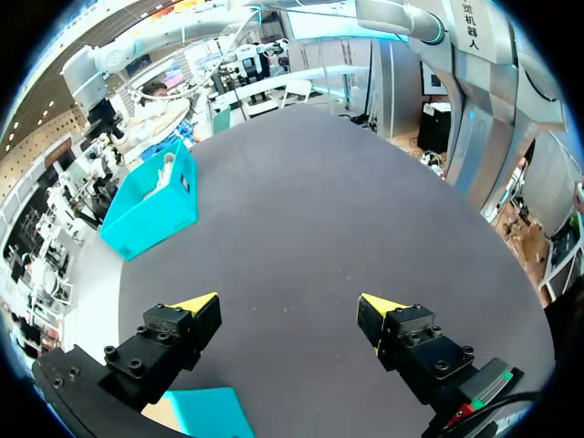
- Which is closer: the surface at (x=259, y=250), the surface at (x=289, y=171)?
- The surface at (x=259, y=250).
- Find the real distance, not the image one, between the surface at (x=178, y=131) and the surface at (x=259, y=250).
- 1.311 meters.
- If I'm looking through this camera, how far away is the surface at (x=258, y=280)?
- 0.341 meters.
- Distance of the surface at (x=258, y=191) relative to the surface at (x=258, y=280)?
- 0.253 meters.
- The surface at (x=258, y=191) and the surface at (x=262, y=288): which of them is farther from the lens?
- The surface at (x=258, y=191).
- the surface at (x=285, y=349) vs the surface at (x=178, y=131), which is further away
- The surface at (x=178, y=131).
